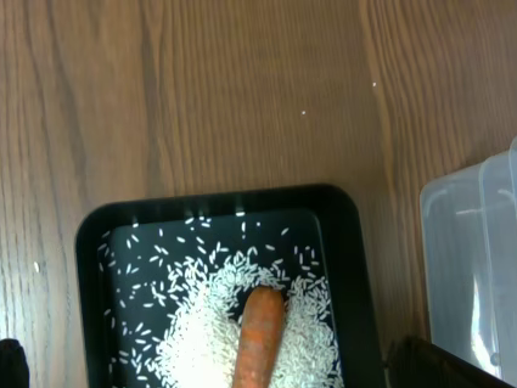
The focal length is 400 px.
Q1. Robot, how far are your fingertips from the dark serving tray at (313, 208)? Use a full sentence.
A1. Right now, the dark serving tray is 22.4 cm from the gripper tips.

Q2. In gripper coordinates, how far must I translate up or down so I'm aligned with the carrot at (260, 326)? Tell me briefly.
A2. You'd move 10.5 cm down.

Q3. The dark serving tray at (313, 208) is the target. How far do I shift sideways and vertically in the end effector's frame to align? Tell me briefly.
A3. The gripper should go 8.2 cm right and 5.2 cm down.

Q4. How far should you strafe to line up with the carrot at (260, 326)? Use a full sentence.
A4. The left/right displacement of the carrot relative to the tool tip is 3.7 cm right.

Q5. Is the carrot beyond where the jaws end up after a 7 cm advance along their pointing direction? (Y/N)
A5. Y.

